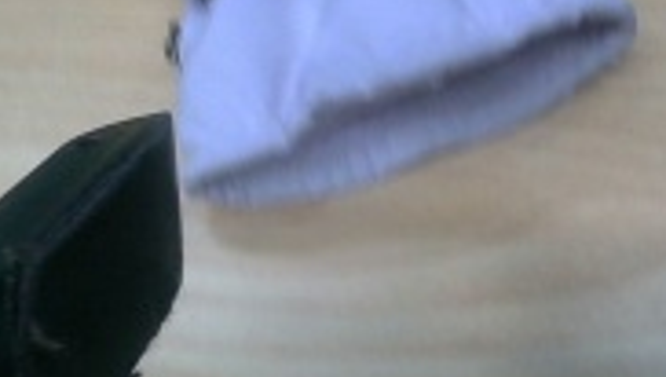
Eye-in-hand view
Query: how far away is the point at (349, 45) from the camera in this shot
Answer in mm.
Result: 184
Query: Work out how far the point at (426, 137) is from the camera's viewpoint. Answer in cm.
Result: 20
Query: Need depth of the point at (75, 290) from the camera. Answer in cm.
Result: 7
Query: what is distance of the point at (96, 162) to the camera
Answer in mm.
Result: 84
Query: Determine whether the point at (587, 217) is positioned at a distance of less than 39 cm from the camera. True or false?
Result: True
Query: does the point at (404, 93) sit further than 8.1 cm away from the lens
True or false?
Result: True
